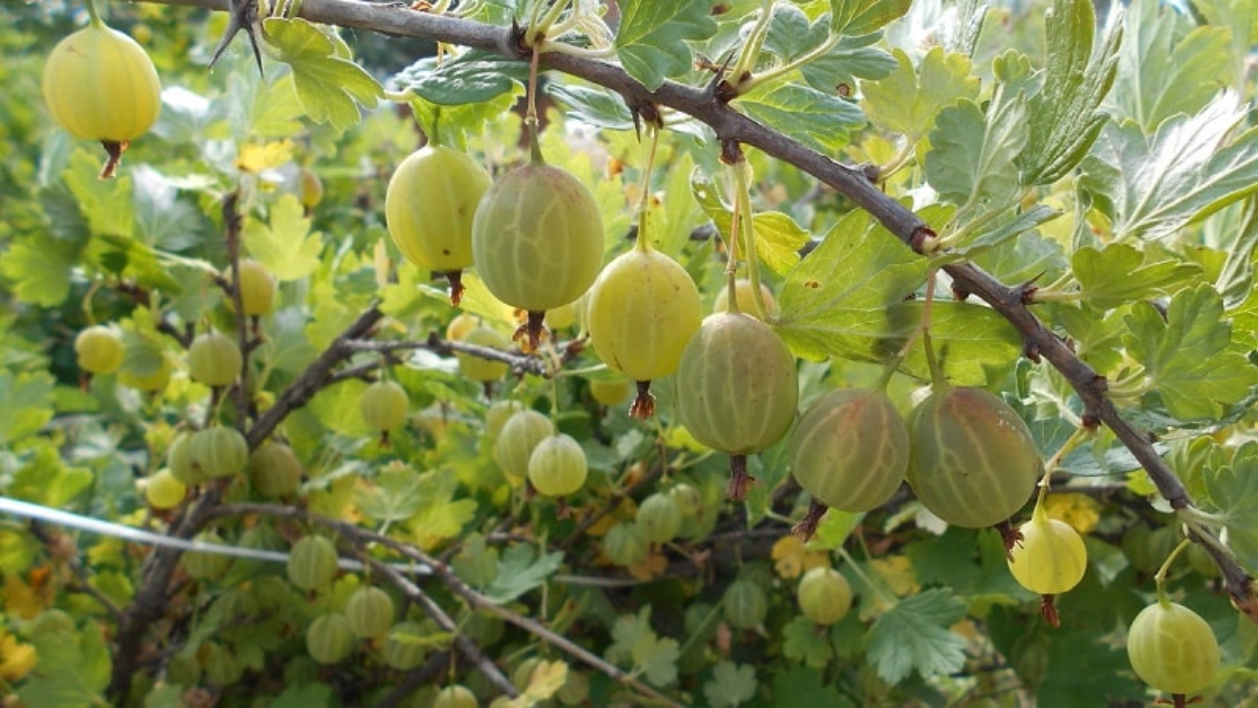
<question>How far apart are the berry stem at (647, 191) and the yellowing leaf at (323, 73) in real space, point to point in inches?</question>
<answer>2</answer>
<question>Would you say the striped gooseberry at (537, 243) is wider than 0.3 inches? Yes or no?</question>
<answer>Yes</answer>
<question>Please, the length of the striped gooseberry at (537, 243) in inches?</question>
<answer>1</answer>
